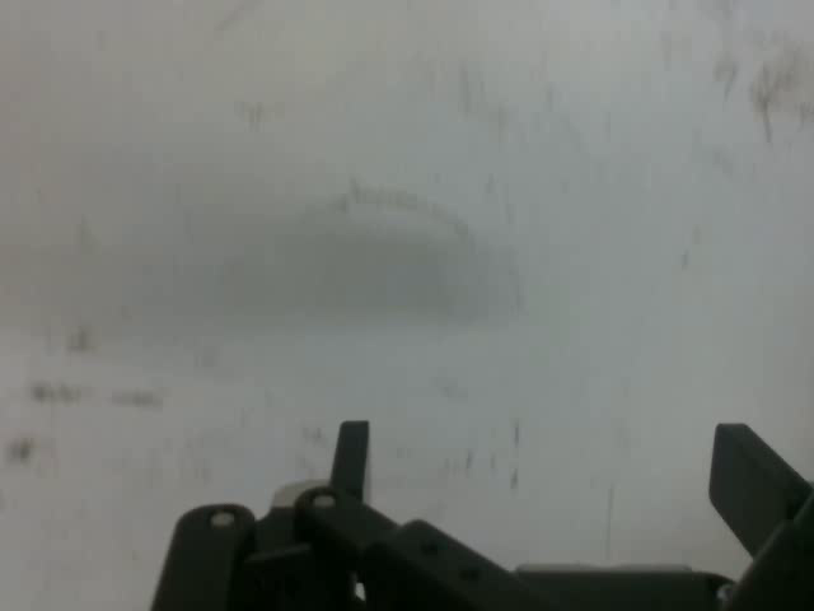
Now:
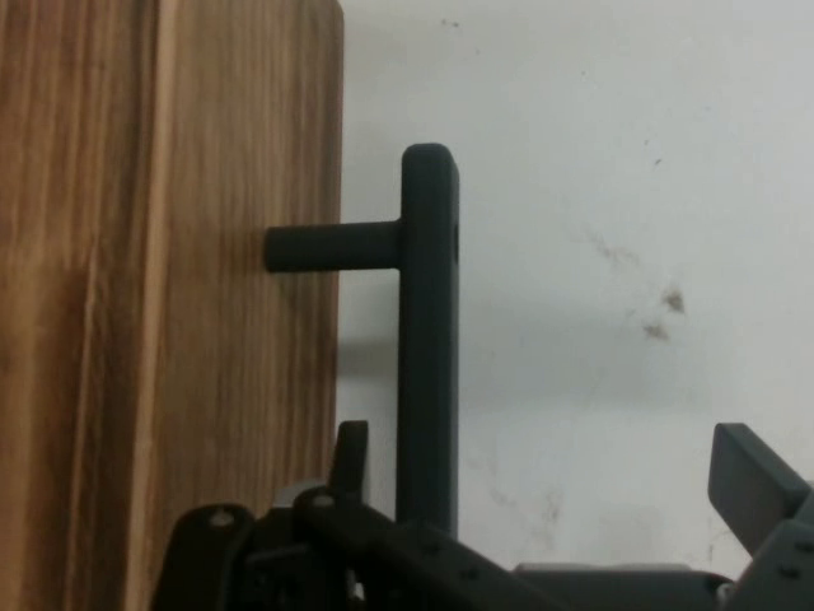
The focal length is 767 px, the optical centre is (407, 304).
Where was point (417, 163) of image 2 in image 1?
out of view
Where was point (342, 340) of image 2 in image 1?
out of view
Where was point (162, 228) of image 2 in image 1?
out of view
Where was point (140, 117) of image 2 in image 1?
out of view
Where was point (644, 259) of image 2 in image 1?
out of view
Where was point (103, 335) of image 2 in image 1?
out of view
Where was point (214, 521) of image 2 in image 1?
on the gripper
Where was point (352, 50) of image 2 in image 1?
out of view
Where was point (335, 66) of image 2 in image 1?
out of view
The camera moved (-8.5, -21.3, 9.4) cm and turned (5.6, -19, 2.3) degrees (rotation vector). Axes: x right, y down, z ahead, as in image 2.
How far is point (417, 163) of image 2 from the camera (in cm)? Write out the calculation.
In image 1: out of view, so can't triangulate
Depth ≈ 21.3 cm
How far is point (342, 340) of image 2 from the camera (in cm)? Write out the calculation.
In image 1: out of view, so can't triangulate
Depth ≈ 28.7 cm
